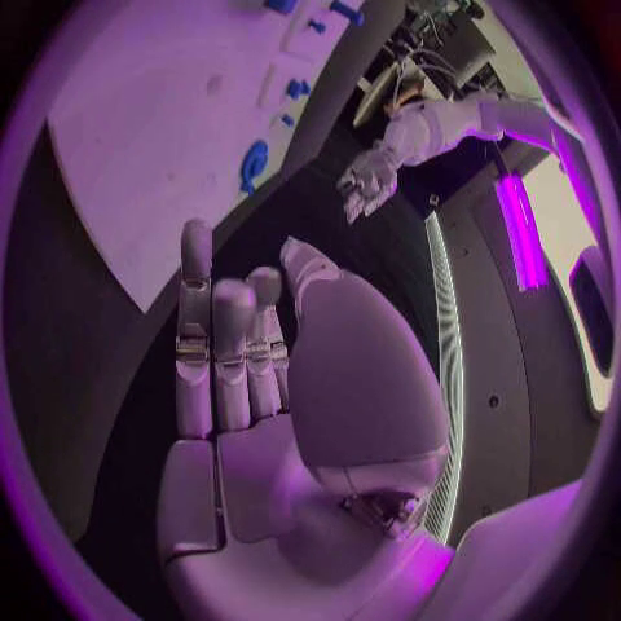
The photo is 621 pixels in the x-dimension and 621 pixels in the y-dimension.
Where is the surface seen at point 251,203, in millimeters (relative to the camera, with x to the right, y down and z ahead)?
(-132, -206, 379)

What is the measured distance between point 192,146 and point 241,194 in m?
0.178

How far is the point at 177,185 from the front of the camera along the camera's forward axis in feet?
0.421

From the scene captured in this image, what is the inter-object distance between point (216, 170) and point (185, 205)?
0.176 feet

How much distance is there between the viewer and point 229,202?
26.2 cm

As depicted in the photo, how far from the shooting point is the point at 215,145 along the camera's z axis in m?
0.142

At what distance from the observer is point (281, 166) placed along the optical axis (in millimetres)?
390

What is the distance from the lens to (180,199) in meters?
0.145

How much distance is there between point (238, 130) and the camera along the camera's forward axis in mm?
159

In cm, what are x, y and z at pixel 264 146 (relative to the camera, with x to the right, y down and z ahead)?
(-6.7, -21.3, 23.1)

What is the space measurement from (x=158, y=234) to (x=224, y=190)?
0.121 m

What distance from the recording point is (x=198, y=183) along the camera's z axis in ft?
0.516

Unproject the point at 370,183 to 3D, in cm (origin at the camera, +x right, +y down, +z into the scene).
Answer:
(14.5, -22.7, 33.2)

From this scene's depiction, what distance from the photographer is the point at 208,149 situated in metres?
0.138

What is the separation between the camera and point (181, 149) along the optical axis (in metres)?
0.105
